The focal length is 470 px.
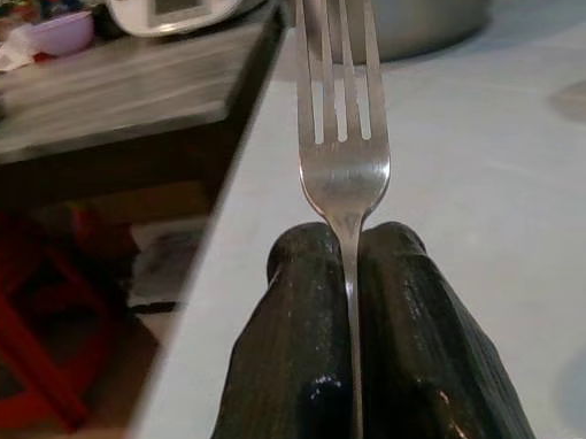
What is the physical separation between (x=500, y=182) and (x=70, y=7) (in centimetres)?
109.4

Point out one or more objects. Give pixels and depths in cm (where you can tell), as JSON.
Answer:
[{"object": "silver fork", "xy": [345, 172], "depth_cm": 11.5}, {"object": "grey wooden counter", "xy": [92, 94]}, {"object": "white desk", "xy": [482, 179], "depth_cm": 26.1}]

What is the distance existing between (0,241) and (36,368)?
27.3 cm

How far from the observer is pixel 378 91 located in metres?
0.13

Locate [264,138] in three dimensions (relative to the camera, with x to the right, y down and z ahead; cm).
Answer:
(-2.3, -6.6, 38.0)

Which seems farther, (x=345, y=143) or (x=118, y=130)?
(x=118, y=130)

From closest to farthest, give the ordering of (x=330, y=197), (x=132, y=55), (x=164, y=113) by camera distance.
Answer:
(x=330, y=197) < (x=164, y=113) < (x=132, y=55)

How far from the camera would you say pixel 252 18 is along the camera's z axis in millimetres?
849

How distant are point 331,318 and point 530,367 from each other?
0.414ft

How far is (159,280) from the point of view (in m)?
1.02

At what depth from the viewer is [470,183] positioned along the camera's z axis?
0.26 m

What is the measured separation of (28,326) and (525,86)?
983mm

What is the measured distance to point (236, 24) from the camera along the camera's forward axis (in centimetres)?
83.2

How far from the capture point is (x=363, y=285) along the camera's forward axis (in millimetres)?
81

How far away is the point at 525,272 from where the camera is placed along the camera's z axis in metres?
0.20

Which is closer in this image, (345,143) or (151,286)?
(345,143)

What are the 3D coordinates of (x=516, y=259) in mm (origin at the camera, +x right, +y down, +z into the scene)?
(98, 17, 204)

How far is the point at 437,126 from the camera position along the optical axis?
32.8cm
